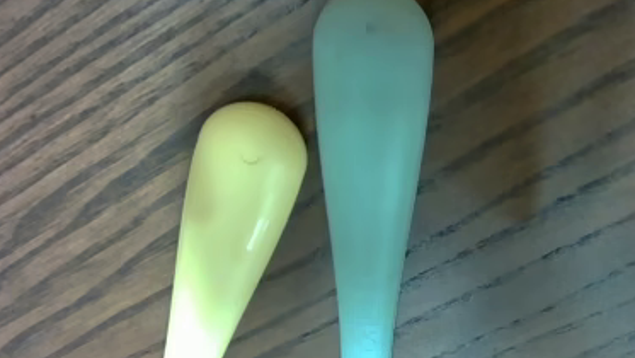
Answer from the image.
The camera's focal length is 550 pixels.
When you look at this picture and think about how far things are from the camera, which would you say is nearer, the spot at pixel (104,345) or the spot at pixel (588,186)?
Answer:
spot at pixel (588,186)
Would you say the spot at pixel (113,328) sits under 7 cm away from the camera? (yes/no)
Answer:
No
Say the depth of the spot at pixel (16,331). Measure in cm. Digits only.
Answer:
15
Looking at this photo, what's the depth of the spot at pixel (617,225)? Measure in cm. Digits only.
Answer:
11
How far does the spot at pixel (606,290) lie from the point of view of this shot? Measure in cm. Digits only.
Answer:
12
Please report the distance between the lens and the spot at pixel (583,336). Measure in cm. Digits only.
Answer:
12
Using depth, how far is the spot at pixel (113,328) from the spot at pixel (606,290)? Measure in cm. Digits only.
Answer:
12
